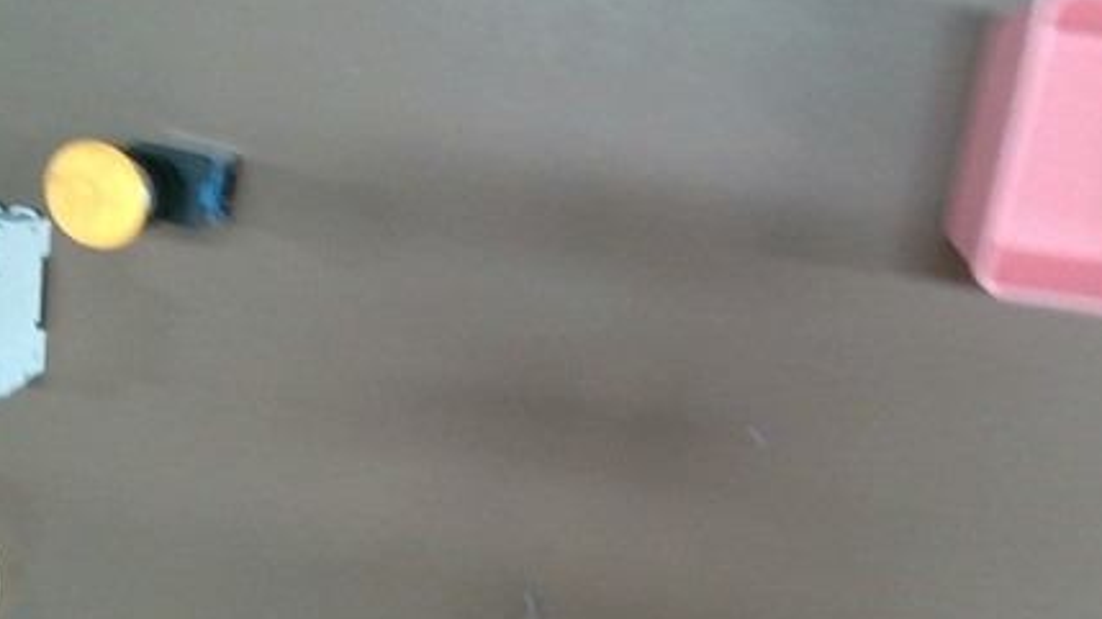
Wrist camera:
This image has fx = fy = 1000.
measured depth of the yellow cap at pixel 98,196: 0.36 meters.
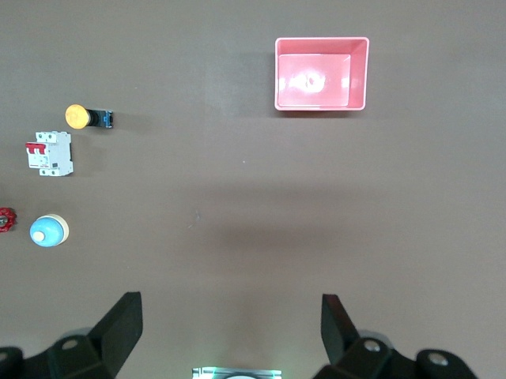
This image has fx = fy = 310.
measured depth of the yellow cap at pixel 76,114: 0.49 meters.
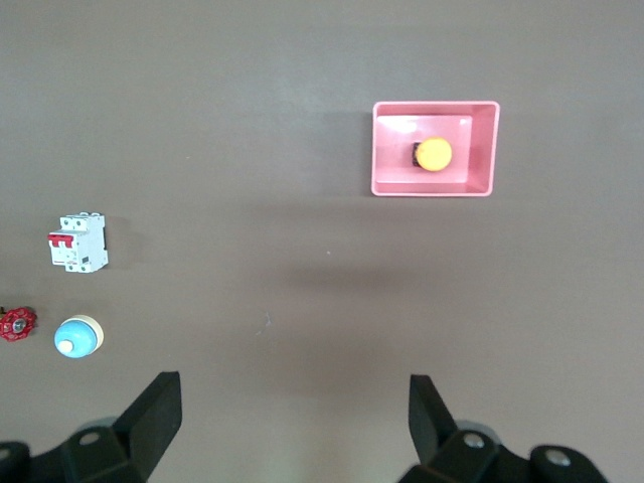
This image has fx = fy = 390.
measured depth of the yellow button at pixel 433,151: 0.45 meters.
